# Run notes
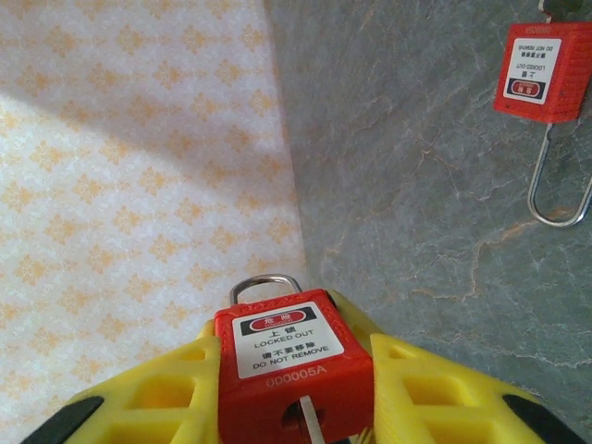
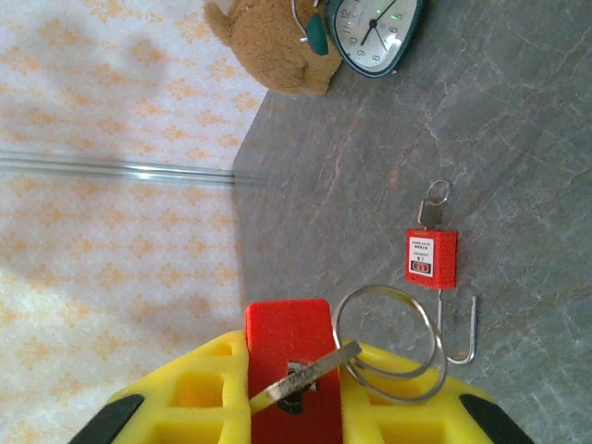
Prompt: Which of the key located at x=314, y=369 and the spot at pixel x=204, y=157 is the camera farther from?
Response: spot at pixel x=204, y=157

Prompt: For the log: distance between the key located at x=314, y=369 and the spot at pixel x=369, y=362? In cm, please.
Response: 1.6

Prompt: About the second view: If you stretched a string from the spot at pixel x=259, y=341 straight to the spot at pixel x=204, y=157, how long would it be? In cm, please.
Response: 87.2

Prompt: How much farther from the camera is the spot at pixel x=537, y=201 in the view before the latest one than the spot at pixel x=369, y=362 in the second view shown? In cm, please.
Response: 13.9

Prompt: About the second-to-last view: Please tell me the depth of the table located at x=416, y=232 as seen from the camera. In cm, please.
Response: 34.4

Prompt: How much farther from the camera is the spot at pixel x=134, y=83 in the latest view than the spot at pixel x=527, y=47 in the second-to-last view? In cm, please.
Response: 46.6

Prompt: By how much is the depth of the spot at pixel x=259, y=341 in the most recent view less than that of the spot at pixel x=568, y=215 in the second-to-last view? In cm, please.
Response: 11.7

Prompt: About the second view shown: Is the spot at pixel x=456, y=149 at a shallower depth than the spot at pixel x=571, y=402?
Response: No.

